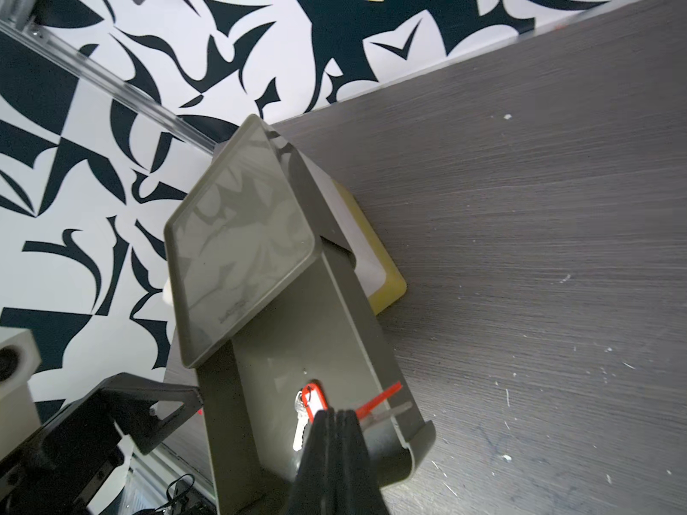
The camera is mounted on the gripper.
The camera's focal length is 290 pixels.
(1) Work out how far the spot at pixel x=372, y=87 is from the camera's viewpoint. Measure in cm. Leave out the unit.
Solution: 55.4
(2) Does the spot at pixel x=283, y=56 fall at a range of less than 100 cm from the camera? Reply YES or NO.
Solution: YES
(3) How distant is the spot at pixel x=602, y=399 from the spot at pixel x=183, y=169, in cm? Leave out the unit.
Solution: 94.2
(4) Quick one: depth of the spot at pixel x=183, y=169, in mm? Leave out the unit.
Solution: 804
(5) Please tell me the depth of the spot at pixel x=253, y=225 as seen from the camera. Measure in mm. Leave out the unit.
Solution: 295
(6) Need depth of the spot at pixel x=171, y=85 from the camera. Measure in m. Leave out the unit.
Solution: 0.650
